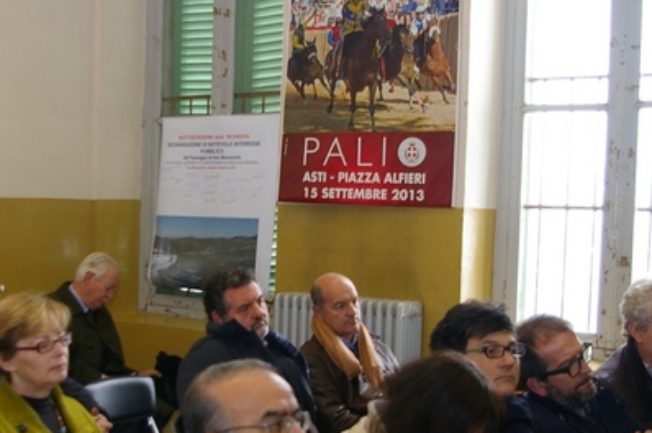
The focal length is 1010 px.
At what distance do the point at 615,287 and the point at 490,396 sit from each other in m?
3.01

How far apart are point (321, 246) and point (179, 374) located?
5.91 feet

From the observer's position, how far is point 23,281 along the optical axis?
566cm

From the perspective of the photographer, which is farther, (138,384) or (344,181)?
(344,181)

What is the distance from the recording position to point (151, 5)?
252 inches

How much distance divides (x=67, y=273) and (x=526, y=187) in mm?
2691

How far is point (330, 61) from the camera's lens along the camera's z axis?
17.2 ft

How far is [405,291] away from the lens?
5.12 m

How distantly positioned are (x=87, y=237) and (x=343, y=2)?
2.15 m

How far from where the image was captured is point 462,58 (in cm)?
499

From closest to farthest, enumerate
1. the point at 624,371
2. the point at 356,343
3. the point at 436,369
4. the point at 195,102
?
the point at 436,369 → the point at 624,371 → the point at 356,343 → the point at 195,102

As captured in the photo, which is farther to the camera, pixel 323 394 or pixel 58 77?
pixel 58 77

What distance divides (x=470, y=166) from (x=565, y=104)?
1.91ft

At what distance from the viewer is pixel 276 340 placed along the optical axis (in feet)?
13.1

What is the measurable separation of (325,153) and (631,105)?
4.93 feet

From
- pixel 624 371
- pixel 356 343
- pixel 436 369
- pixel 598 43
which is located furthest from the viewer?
pixel 598 43

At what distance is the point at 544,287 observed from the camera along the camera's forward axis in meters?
5.23

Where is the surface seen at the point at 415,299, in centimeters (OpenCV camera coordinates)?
(44, 42, 509)

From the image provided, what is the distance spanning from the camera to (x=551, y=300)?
5209mm

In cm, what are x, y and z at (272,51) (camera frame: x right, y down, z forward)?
(-32, -97, 603)

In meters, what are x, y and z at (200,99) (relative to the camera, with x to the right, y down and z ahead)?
(-0.78, -0.72, 6.28)

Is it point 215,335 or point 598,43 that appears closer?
point 215,335

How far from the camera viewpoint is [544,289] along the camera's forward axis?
523 cm
